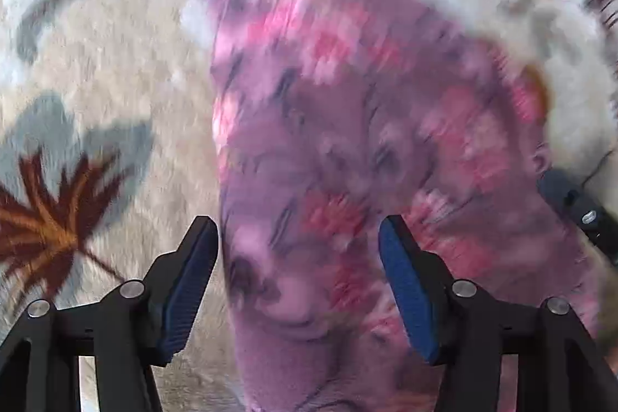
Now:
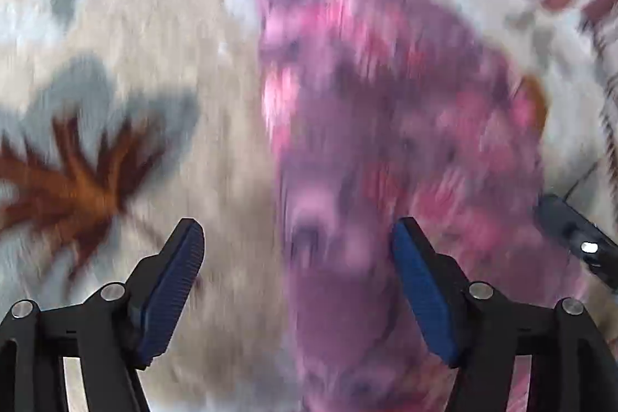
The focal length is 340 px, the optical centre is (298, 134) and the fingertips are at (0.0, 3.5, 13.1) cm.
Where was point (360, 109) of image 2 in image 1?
[311, 123]
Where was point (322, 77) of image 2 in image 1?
[261, 91]
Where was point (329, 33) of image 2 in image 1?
[273, 42]
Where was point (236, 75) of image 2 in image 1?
[190, 98]
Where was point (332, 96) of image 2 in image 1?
[274, 111]
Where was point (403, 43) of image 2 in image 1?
[368, 45]
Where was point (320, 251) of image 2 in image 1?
[257, 289]
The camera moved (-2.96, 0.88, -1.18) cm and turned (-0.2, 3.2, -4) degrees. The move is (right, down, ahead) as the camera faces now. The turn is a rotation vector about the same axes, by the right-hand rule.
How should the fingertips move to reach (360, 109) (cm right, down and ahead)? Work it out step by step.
In image 1: (311, 123)
Lens distortion: small
Corrected for the turn = (311, 123) rotated by (0.2, -3.2, 4) degrees = (293, 122)
Shift in x = 293 − 360 = -67 px
Pixels from centre = 293 − 298 = -5 px
Depth = (focal length × move right − pixels from centre × move ahead) ÷ shift = (340 × (-2.96) − (-5) × (-1.18)) ÷ (-67) = (-1006.4 − 5.9) ÷ (-67) = -1012.3 ÷ (-67) = 15.1 cm
Right of the camera = (x − centre x) × depth ÷ focal length = (360 − 298) × 15.1 ÷ 340 = 2.8 cm
Down from the camera = (y − centre y) × depth ÷ focal length = (109 − 134) × 15.1 ÷ 340 = -1.1 cm
Offset = (right, down, depth) − fingertips = (2.8, -1.1, 15.1) − (0.0, 3.5, 13.1) = (2.8, -4.6, 2.0) cm
Would closing now pinch that exact spot? no
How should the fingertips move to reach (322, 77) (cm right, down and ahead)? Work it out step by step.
In image 1: (261, 91)
Lens distortion: small
Corrected for the turn = (261, 91) rotated by (0.2, -3.2, 4) degrees = (245, 86)
Shift in x = 245 − 322 = -77 px
Pixels from centre = 245 − 298 = -53 px
Depth = (focal length × move right − pixels from centre × move ahead) ÷ shift = (340 × (-2.96) − (-53) × (-1.18)) ÷ (-77) = (-1006.4 − 62.54) ÷ (-77) = -1068.94 ÷ (-77) = 13.9 cm
Right of the camera = (x − centre x) × depth ÷ focal length = (322 − 298) × 13.9 ÷ 340 = 1.0 cm
Down from the camera = (y − centre y) × depth ÷ focal length = (77 − 134) × 13.9 ÷ 340 = -2.3 cm
Offset = (right, down, depth) − fingertips = (1.0, -2.3, 13.9) − (0.0, 3.5, 13.1) = (1.0, -5.8, 0.8) cm
Would closing now pinch that exact spot? no
